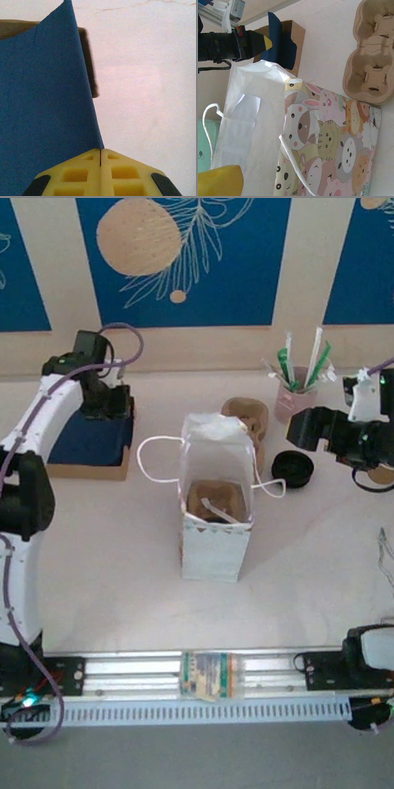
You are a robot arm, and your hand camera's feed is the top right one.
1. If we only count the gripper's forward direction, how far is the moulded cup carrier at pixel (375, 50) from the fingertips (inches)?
Roughly 11.4 in.
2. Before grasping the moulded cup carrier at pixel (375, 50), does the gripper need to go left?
No.
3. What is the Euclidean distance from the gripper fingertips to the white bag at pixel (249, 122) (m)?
Roughly 0.222 m.
